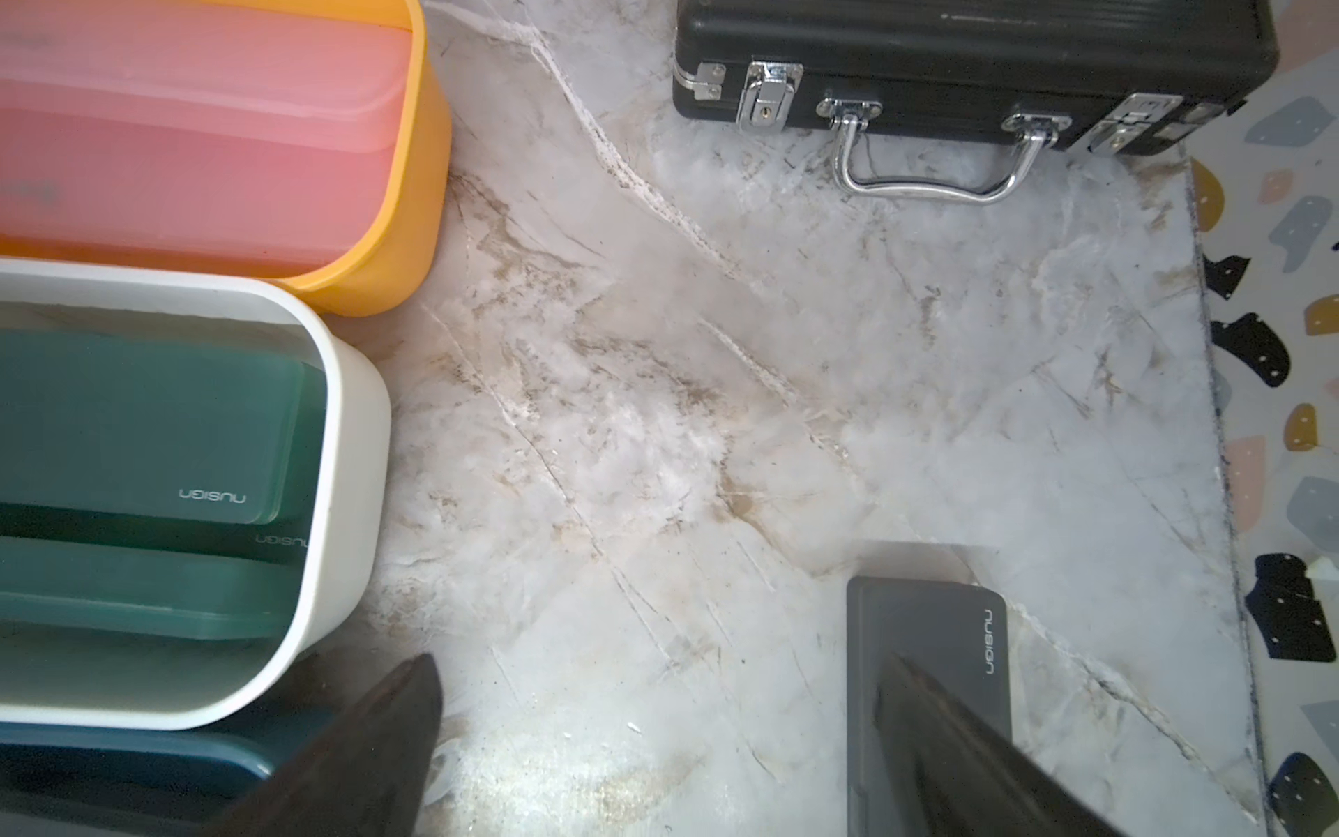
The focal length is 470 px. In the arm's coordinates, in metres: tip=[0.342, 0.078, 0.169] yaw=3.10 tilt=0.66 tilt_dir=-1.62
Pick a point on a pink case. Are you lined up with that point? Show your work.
Pink case: at (225, 71)
Where the gripper would land if it went straight down: (659, 580)
Gap right in the picture ≈ -0.196 m
Gap up in the picture ≈ 0.213 m
Picture right, in the arm's axes = (cos(yaw), sin(yaw)) = (cos(3.10), sin(3.10)) = (-0.999, 0.042)
Picture up, in the arm's axes = (-sin(yaw), cos(yaw)) = (-0.042, -0.999)
Move = gap right · picture right + gap up · picture up = -0.196 · (-0.999, 0.042) + 0.213 · (-0.042, -0.999) = (0.187, -0.221) m
Goal = tip + move = (0.342, 0.078) + (0.187, -0.221) = (0.529, -0.143) m
Length of the move = √(0.187² + (-0.221)²) = 0.289 m
Lined up (within 0.02 m)? 0.289 ≥ 0.02, so no
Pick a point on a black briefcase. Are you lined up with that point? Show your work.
Black briefcase: at (1099, 77)
Where the gripper would land if it went straight down: (659, 580)
Gap right in the picture ≈ 0.219 m
Gap up in the picture ≈ 0.233 m
Picture right, in the arm's axes = (cos(yaw), sin(yaw)) = (cos(3.10), sin(3.10)) = (-0.999, 0.042)
Picture up, in the arm's axes = (-sin(yaw), cos(yaw)) = (-0.042, -0.999)
Move = gap right · picture right + gap up · picture up = 0.219 · (-0.999, 0.042) + 0.233 · (-0.042, -0.999) = (-0.229, -0.224) m
Goal = tip + move = (0.342, 0.078) + (-0.229, -0.224) = (0.113, -0.146) m
Length of the move = √((-0.229)² + (-0.224)²) = 0.320 m
Lined up (within 0.02 m)? 0.320 ≥ 0.02, so no
